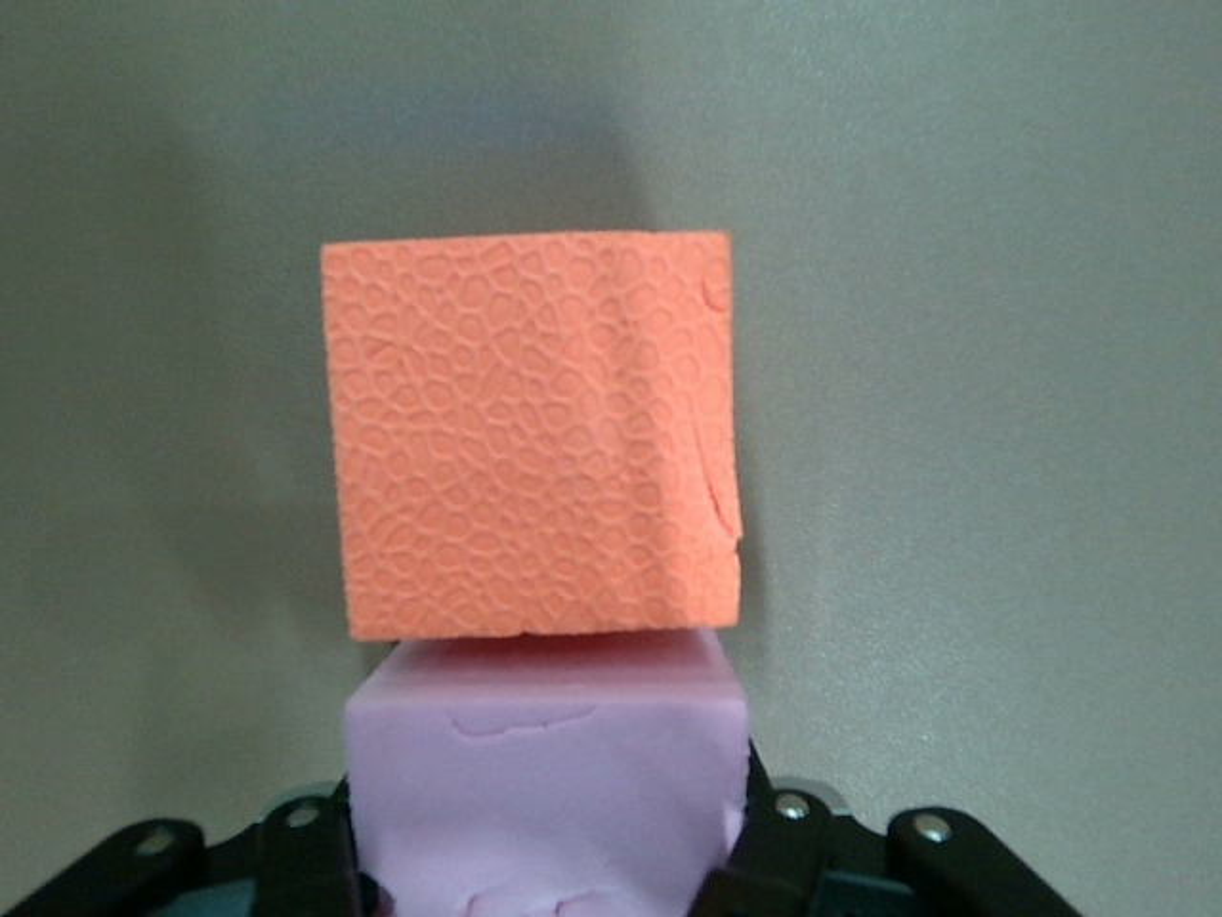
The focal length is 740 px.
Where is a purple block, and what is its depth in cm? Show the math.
Pixel: (537, 774)
Edges: (350, 773), (745, 773)
Apparent size = 745 − 350 = 395 px
Real size ≈ 5.7 cm
Depth = focal length × real size / apparent size = 740 × 5.7 / 395 = 10.7 cm
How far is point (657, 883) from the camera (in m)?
0.107
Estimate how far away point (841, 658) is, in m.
0.173
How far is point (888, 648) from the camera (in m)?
0.172
